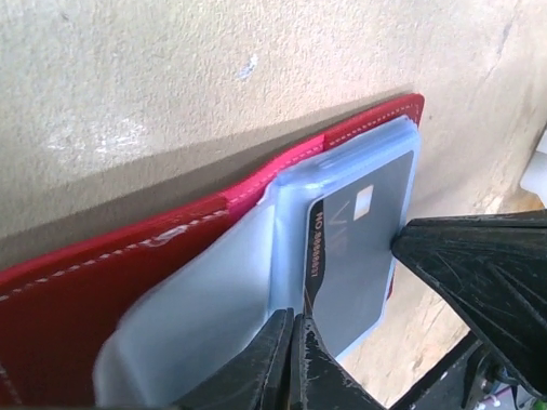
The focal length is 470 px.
> Taking max over x of the image's centre point and the red cover seen at <69, 306>, which would be picked, the object or the centre?
The centre.
> To centre the red cover seen at <69, 306> by trimming the frame, which side should I trim, left or right?
Right.
